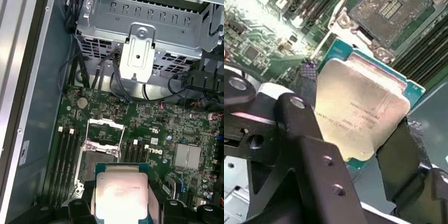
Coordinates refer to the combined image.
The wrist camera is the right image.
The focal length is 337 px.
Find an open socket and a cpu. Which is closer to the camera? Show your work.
Open socket: pixel (397, 4), depth ≈ 30.4 cm
Cpu: pixel (359, 113), depth ≈ 14.7 cm
Comparison: 14.7 < 30.4
Closer to the camera: cpu
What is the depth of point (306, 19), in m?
0.311
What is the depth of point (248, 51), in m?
0.337
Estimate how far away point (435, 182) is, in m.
0.115
